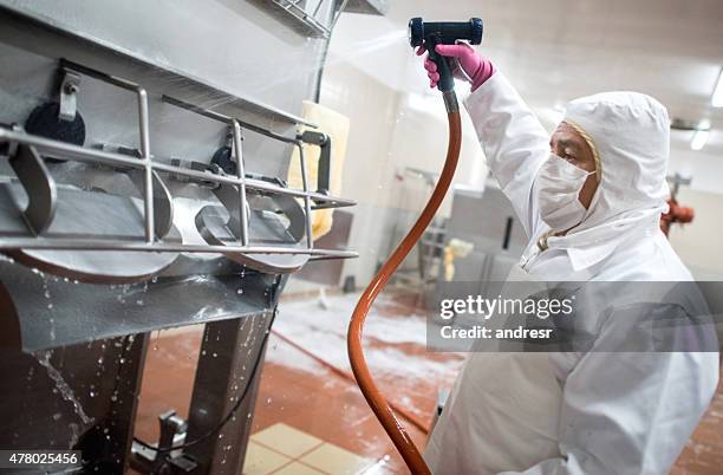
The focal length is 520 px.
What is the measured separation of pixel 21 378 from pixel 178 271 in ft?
1.67

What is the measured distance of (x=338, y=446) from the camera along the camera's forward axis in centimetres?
180

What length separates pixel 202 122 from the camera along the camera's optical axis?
0.86 meters

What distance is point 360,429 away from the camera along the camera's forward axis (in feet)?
6.46

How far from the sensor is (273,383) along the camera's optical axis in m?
2.33

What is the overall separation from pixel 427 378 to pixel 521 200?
6.33 ft

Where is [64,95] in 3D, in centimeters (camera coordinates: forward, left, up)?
(65, 38, 18)

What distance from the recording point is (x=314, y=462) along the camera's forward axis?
5.20 feet

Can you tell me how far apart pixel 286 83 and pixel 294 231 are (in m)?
0.31

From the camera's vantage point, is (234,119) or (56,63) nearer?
(56,63)

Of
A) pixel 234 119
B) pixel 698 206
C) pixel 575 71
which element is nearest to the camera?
pixel 234 119

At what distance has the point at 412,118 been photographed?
3.84 metres

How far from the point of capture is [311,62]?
1.11m

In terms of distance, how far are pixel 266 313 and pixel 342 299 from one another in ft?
8.91

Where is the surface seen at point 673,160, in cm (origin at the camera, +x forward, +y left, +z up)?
(106, -64, 16)

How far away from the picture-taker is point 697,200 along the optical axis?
40.7 inches

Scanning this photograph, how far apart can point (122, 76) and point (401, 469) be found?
4.43ft

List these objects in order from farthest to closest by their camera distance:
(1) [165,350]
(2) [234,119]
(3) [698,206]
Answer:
1. (1) [165,350]
2. (3) [698,206]
3. (2) [234,119]

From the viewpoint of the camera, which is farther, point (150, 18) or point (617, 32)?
point (617, 32)

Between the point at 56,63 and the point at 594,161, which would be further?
the point at 594,161

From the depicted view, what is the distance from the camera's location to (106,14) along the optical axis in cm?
69

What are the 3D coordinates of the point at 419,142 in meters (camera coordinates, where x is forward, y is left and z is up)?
(4.25, -0.48, 0.78)

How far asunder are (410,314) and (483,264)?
0.80m
